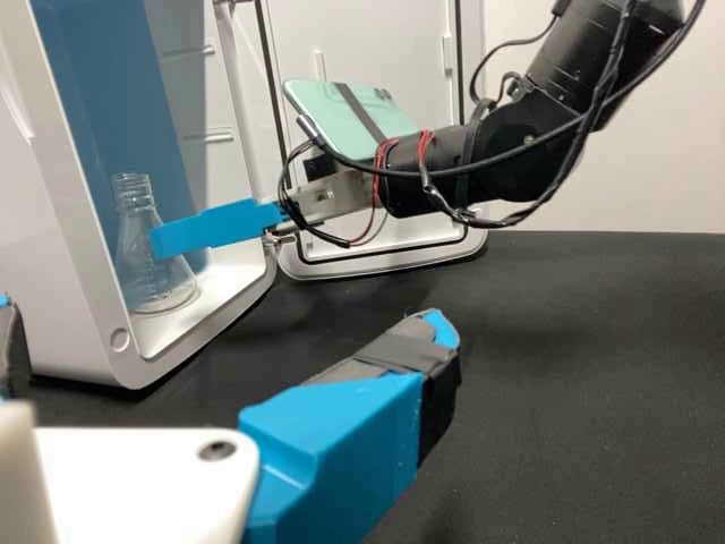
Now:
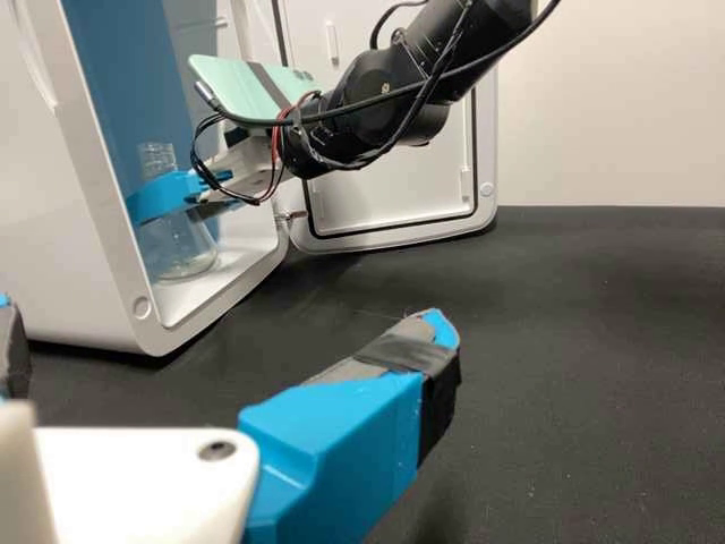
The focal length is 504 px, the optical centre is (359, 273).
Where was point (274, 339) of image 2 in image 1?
[258, 370]
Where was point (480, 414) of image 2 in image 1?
[467, 451]
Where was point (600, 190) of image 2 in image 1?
[592, 215]
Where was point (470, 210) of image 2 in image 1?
[460, 235]
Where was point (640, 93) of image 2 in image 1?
[629, 119]
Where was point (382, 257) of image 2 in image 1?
[371, 283]
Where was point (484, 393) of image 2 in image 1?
[471, 429]
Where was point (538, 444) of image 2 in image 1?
[526, 485]
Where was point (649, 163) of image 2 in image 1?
[640, 188]
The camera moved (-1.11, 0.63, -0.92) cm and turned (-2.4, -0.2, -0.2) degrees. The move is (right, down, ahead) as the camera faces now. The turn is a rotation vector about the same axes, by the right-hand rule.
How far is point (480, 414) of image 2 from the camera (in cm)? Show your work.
In image 1: (467, 451)
Lens distortion: small
With the camera's turn undone = (467, 451) rotated by (2.4, 0.2, 0.2) degrees = (467, 428)
Disparity in y = 428 − 414 = 14 px
Pixels from centre = 428 − 273 = 155 px
Depth = (focal length × move down − pixels from centre × move ahead) ÷ disparity = (504 × 0.63 − 155 × (-0.92)) ÷ 14 = (317.52 − (-142.6)) ÷ 14 = 460.12 ÷ 14 = 32.9 cm
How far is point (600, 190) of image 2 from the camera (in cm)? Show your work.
In image 1: (592, 215)
Lens distortion: small
With the camera's turn undone = (592, 215) rotated by (2.4, 0.2, 0.2) degrees = (596, 194)
Disparity in x = 596 − 600 = -4 px, too small to triangulate
Depth by eye ≈ 68.2 cm
